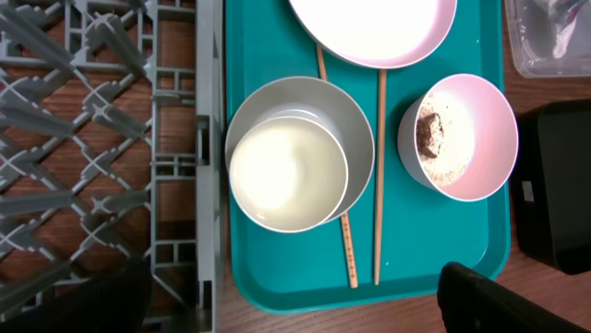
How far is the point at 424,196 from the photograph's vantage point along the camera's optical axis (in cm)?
32.2

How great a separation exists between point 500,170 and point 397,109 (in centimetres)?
11.8

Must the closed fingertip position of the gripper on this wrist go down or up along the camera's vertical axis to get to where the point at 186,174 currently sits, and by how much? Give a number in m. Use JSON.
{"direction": "up", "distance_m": 0.028}

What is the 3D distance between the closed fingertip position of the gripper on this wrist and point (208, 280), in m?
0.114

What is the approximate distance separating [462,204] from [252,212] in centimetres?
25.5

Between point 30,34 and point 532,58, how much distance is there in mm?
480

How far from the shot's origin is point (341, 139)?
26.5 centimetres

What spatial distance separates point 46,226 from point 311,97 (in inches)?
9.42

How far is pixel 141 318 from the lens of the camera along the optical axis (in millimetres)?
90

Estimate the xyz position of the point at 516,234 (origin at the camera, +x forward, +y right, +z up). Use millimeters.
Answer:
(353, 262, -80)

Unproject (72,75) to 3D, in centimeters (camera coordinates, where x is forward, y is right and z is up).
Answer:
(24.2, -18.3, 7.5)

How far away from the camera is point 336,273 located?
0.295 meters

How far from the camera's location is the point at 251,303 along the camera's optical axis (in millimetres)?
259

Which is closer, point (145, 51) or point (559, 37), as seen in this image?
point (145, 51)

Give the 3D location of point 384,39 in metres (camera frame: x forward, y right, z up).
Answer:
(0.306, 0.090, 0.131)

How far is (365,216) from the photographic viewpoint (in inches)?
11.94

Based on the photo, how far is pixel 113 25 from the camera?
0.172 m

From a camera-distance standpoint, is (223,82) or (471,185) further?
(471,185)

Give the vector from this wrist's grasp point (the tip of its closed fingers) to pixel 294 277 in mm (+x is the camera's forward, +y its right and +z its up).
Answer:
(189, -2, -70)

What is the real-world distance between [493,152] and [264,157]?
253 millimetres

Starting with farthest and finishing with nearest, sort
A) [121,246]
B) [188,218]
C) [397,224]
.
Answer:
[397,224] → [188,218] → [121,246]

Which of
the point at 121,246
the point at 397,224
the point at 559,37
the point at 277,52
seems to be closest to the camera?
the point at 121,246

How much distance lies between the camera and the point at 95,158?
24.1 cm

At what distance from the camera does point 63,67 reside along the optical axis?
22.6 cm

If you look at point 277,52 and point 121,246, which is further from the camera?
point 277,52

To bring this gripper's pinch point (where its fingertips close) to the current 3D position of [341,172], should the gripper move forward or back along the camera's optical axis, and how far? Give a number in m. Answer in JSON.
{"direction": "forward", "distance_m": 0.105}

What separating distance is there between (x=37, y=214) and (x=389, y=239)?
0.314m
